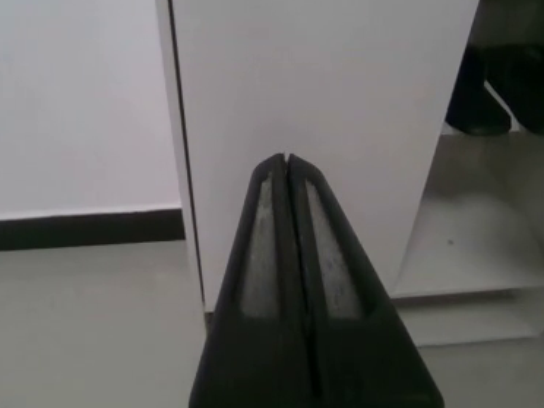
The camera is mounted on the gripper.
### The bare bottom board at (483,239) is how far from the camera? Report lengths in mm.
about 686 mm

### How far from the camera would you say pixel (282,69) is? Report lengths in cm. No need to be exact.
about 37 cm

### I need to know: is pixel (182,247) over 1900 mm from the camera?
no

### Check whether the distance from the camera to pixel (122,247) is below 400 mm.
no

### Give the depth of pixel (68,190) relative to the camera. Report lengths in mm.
about 744 mm

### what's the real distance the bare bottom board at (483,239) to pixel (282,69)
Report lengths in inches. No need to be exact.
about 18 in

